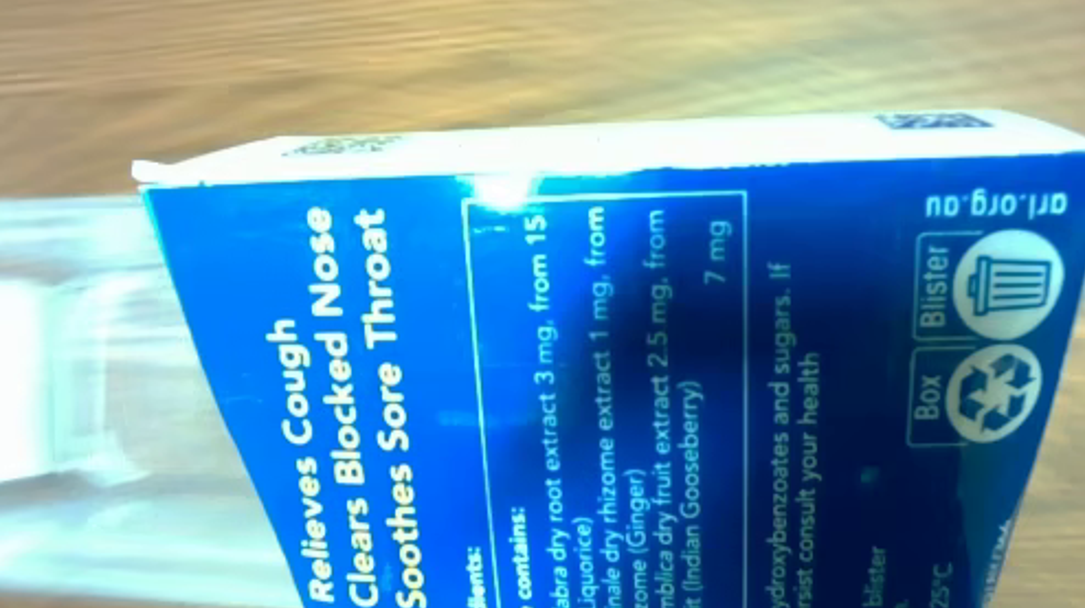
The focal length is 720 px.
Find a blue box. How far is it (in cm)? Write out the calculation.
Location: (633, 365)
Edges: (233, 434), (1039, 434)
Apparent size = 1039 - 233 = 806 px
Real size ≈ 7.3 cm
Depth = focal length × real size / apparent size = 720 × 7.3 / 806 = 6.5 cm
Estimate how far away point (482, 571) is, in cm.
6.9
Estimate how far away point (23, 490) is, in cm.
36.1
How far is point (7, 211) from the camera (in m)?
0.357
